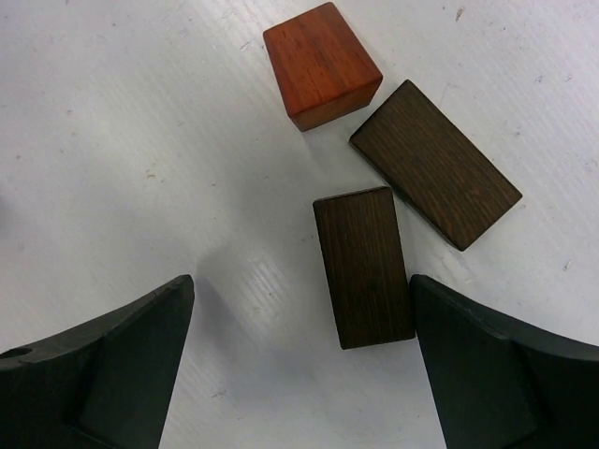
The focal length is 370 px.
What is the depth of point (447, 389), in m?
0.11
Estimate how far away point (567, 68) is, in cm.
13.6
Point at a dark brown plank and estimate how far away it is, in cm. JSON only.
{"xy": [435, 168], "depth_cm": 13.1}
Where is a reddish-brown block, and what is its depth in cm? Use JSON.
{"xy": [328, 75], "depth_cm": 11.2}
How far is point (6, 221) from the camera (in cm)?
15.9
